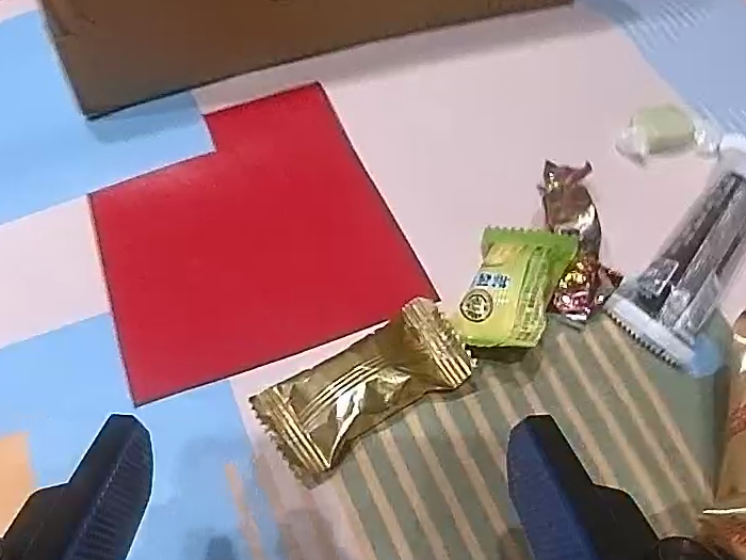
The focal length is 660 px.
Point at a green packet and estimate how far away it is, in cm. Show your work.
Position in the image: (514, 287)
Opposite edges: (475, 274), (549, 304)
Span in the image = √((549 − 475)² + (304 − 274)²) = 80 px
Real span ≈ 2.3 cm
Depth = focal length × real span ÷ span in the image = 660 × 2.3 ÷ 80 = 19.0 cm
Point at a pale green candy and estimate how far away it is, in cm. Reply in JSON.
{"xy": [663, 132], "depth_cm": 22.0}
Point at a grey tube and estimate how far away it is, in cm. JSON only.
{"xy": [700, 242], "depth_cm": 18.2}
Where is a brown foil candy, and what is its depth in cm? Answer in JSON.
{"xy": [574, 205], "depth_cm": 18.9}
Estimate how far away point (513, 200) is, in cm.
21.5
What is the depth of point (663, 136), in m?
0.220
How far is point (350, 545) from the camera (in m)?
0.154
